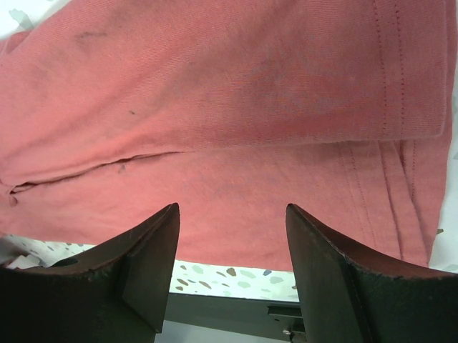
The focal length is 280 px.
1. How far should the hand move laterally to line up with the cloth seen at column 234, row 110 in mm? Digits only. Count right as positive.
1
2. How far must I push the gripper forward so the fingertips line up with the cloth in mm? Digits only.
48
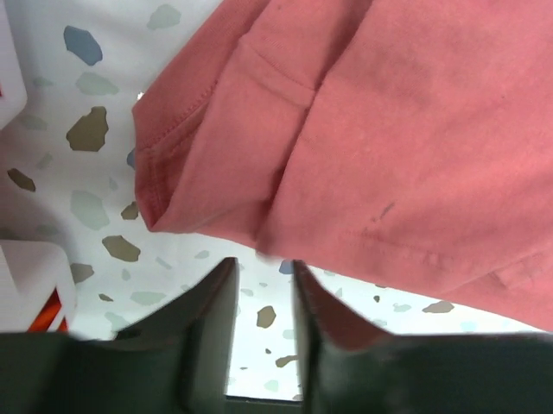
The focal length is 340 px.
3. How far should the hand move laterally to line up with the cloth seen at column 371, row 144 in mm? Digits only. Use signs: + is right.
52
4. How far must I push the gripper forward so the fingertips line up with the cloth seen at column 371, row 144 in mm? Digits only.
51
